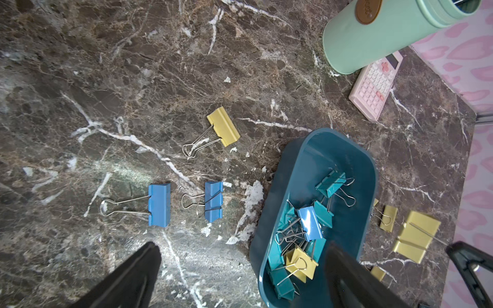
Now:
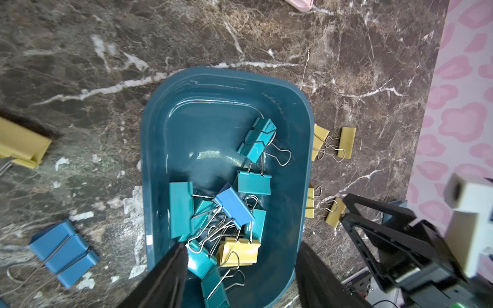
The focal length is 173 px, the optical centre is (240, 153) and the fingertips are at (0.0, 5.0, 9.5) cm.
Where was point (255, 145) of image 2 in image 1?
[333, 184]
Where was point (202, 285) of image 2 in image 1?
[272, 274]
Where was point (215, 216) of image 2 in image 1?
[293, 224]
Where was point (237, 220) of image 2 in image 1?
[307, 233]
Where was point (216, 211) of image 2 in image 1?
[296, 219]
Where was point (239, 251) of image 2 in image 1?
[305, 260]
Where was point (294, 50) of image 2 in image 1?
[361, 140]
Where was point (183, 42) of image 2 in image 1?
[307, 115]
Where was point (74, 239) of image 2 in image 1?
[219, 195]
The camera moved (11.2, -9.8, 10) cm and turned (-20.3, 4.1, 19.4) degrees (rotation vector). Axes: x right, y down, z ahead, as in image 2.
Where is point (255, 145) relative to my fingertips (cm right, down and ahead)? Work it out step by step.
Match in image 1: (333, 184)
Lens distortion: small
With the camera's turn undone = (333, 184) rotated by (20.3, -4.1, -19.4) degrees = (315, 92)
Parallax in x = 315 - 255 = 60 px
Pixels from centre = 315 - 240 = 75 px
Depth = (focal length * move right - pixels from centre * move ahead) / parallax = (173 * 11.2 - 75 * 10) / 60 = (1937.6 - 750) / 60 = 1187.6 / 60 = 19.8 cm
Right of the camera = (x - centre x) * depth / focal length = (255 - 240) * 19.8 / 173 = 1.7 cm
Down from the camera = (y - centre y) * depth / focal length = (145 - 153) * 19.8 / 173 = -0.9 cm
Offset = (right, down, depth) - fingertips = (1.7, -0.9, 19.8) - (0.0, 5.0, 9.5) = (1.7, -5.9, 10.3) cm
Between the fingers? no
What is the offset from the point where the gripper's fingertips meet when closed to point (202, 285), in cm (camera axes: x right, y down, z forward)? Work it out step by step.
Match in image 1: (272, 274)
Lens distortion: small
With the camera's turn undone = (272, 274) rotated by (20.3, -4.1, -19.4) degrees = (279, 186)
Parallax in y = 186 - 285 = -99 px
Pixels from centre = 186 - 153 = 33 px
Depth = (focal length * move down - pixels from centre * move ahead) / parallax = (173 * (-9.8) - 33 * 10) / (-99) = (-1695.4 - 330) / (-99) = -2025.4 / (-99) = 20.5 cm
Right of the camera ≈ -4.5 cm
Down from the camera ≈ 14.6 cm
Offset = (right, down, depth) - fingertips = (-4.5, 14.6, 20.5) - (0.0, 5.0, 9.5) = (-4.5, 9.6, 11.0) cm
Between the fingers? no
